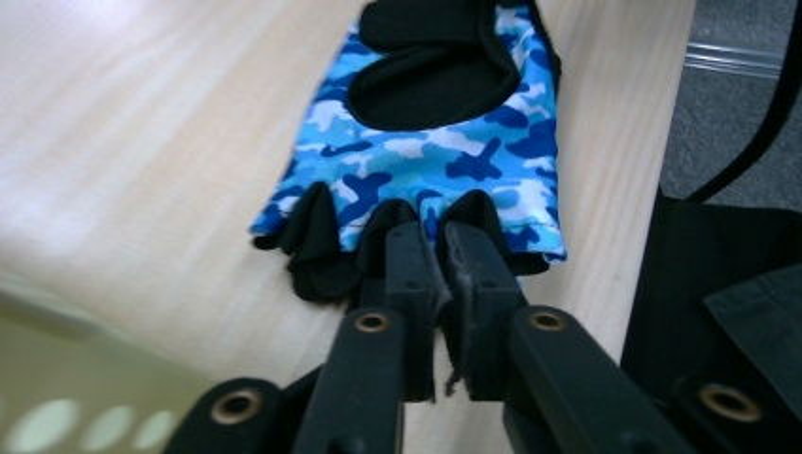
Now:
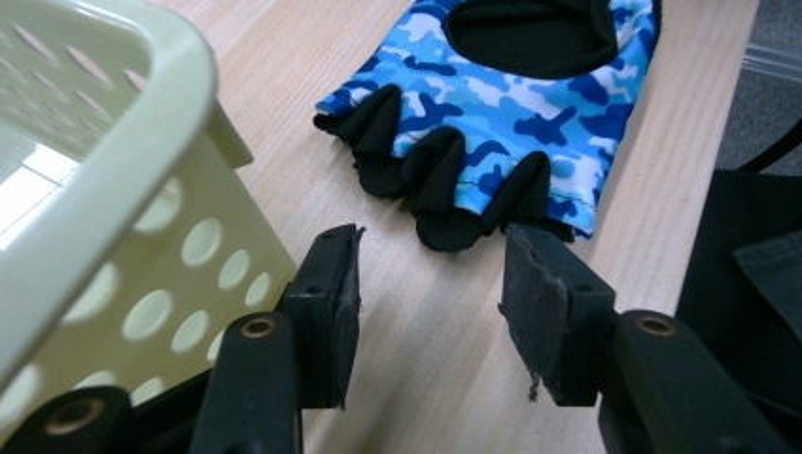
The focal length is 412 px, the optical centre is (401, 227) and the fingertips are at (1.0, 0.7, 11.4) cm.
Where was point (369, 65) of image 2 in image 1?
[289, 170]
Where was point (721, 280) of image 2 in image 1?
[695, 331]
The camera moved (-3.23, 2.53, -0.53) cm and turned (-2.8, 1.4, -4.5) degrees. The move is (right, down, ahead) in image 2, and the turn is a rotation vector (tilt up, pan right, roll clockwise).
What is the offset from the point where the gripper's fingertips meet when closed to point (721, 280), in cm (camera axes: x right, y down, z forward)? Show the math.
Same point in image 1: (695, 331)
Lens distortion: small
With the camera's turn undone = (695, 331) rotated by (2.8, -1.4, 4.5) degrees = (669, 330)
Parallax in x = 669 - 721 = -52 px
Pixels from centre = 669 - 401 = 268 px
Depth = (focal length × move right - pixels from centre × move ahead) / parallax = (412 × (-3.23) - 268 × (-0.53)) / (-52) = (-1330.76 - (-142.04)) / (-52) = -1188.72 / (-52) = 22.9 cm
Right of the camera ≈ 18.0 cm
Down from the camera ≈ 3.0 cm
Offset = (right, down, depth) - fingertips = (18.0, 3.0, 22.9) - (1.0, 0.7, 11.4) = (17.0, 2.3, 11.5) cm
Would the fingertips close on that exact spot? no
